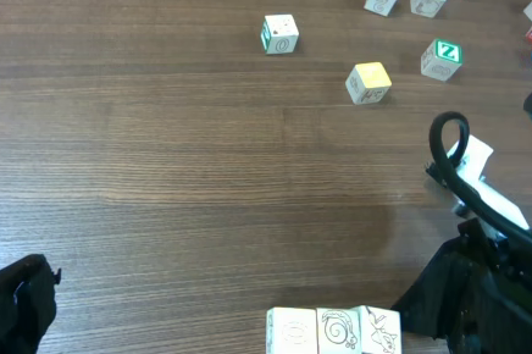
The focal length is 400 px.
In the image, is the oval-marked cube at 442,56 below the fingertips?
no
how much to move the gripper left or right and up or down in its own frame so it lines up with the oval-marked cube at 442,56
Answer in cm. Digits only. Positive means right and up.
[+21.0, -3.8]
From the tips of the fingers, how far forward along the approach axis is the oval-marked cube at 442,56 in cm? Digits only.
34.8
